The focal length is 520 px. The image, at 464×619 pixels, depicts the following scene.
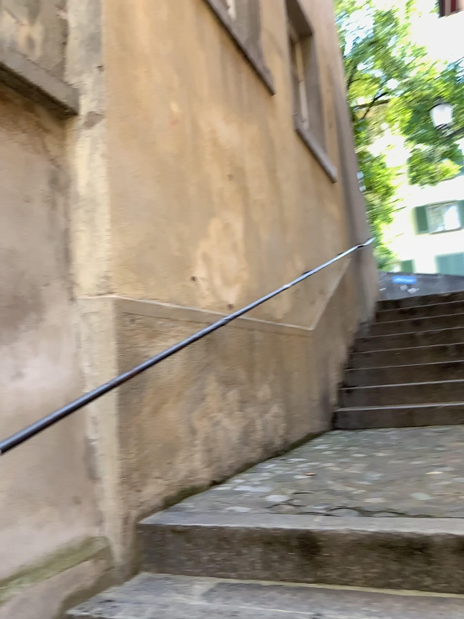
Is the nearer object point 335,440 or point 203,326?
point 203,326

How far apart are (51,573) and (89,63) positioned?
5.82ft

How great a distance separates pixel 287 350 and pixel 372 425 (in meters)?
0.96

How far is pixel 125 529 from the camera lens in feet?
5.39

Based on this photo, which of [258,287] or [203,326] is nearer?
[203,326]

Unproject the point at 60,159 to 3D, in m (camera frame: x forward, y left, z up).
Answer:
(1.90, 0.64, 0.55)

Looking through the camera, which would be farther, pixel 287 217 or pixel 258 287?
pixel 287 217

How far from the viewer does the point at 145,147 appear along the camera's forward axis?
2145 mm

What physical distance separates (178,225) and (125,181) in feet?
1.23

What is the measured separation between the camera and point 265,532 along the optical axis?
1.54 metres

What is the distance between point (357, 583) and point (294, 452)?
140 cm

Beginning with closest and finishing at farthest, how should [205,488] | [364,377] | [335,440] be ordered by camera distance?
[205,488] < [335,440] < [364,377]

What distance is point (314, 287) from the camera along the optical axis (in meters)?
4.12

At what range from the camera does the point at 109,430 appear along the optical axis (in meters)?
1.72

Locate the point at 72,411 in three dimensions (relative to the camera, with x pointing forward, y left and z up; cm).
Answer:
(140, 43, -28)

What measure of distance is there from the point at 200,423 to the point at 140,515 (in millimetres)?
520

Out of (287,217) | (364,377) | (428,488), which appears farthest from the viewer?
(364,377)

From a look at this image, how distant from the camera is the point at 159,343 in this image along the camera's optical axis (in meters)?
1.98

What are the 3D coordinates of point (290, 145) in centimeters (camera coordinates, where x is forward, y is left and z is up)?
(421, -46, 132)

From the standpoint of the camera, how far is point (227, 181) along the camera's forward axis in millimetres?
2881

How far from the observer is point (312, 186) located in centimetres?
469

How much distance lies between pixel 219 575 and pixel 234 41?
314cm

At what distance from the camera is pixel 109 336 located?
69.7 inches
